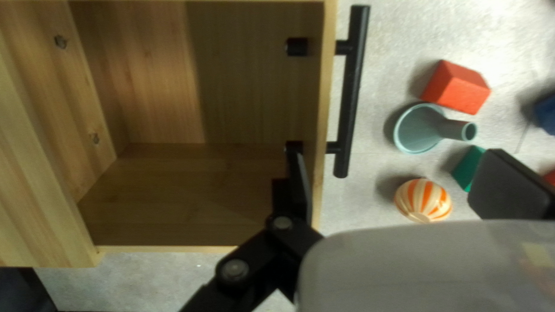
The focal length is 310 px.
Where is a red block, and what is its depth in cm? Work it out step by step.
Position in the image: (457, 89)
Edges: (450, 108), (465, 67)
Size in the image = sqrt((465 - 450)**2 + (108 - 67)**2) = 44 px
Real size ~ 4.0 cm
Depth = focal length * real size / size in the image = 310 * 4.0 / 44 = 28.2 cm
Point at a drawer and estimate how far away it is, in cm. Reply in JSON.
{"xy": [173, 196], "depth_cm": 23.6}
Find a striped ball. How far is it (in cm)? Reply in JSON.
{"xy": [423, 200], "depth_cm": 31.0}
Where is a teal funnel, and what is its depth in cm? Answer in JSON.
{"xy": [416, 129], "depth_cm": 30.5}
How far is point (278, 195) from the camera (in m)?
0.13
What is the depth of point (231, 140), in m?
0.30
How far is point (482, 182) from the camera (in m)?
0.14
